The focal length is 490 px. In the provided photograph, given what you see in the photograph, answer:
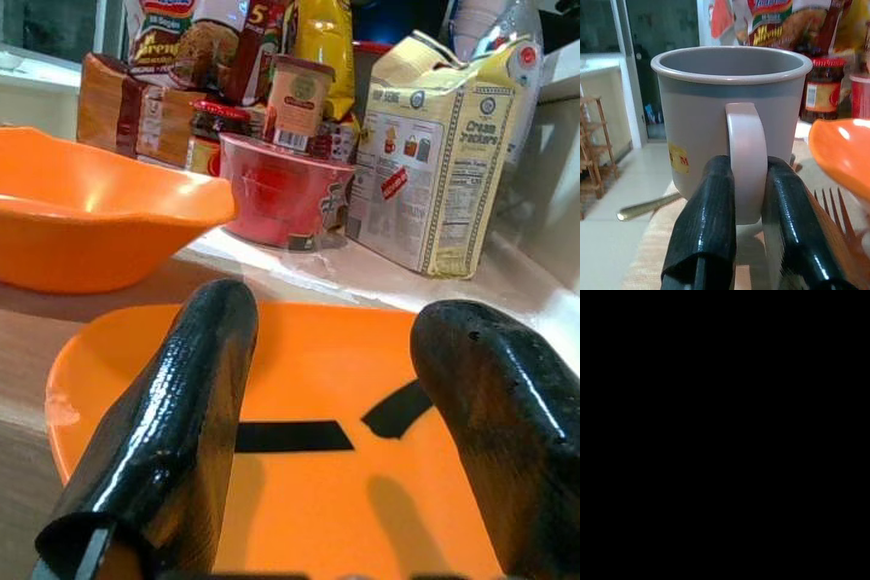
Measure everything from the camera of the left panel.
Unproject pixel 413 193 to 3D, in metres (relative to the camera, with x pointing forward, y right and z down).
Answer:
(0.455, 0.116, -0.092)

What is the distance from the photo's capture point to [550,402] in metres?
0.06

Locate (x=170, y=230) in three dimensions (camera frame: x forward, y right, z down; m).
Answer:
(0.216, -0.053, -0.027)

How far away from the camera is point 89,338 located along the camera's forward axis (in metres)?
0.18

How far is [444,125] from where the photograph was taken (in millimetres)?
417

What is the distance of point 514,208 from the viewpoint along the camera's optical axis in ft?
1.90

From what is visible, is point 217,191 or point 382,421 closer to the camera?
point 382,421

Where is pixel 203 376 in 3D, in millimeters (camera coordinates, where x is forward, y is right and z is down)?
(66, -12, 11)

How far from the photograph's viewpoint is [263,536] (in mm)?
133

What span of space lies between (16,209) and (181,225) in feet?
0.21

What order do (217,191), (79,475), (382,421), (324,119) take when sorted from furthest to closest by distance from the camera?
1. (324,119)
2. (217,191)
3. (382,421)
4. (79,475)

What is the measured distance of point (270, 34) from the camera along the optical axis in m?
0.52

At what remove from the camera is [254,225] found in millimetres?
438

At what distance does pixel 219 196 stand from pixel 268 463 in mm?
200

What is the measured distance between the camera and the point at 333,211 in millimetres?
462

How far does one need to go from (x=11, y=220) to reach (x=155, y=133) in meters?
0.42

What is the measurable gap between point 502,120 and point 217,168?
0.922 ft

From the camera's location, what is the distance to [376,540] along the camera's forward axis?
0.463 ft

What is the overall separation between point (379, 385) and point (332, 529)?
96 millimetres

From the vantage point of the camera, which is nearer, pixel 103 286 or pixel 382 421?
pixel 382 421

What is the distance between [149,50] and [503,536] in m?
0.60

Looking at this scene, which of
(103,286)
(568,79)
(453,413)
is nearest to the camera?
(453,413)

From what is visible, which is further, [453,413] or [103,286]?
[103,286]
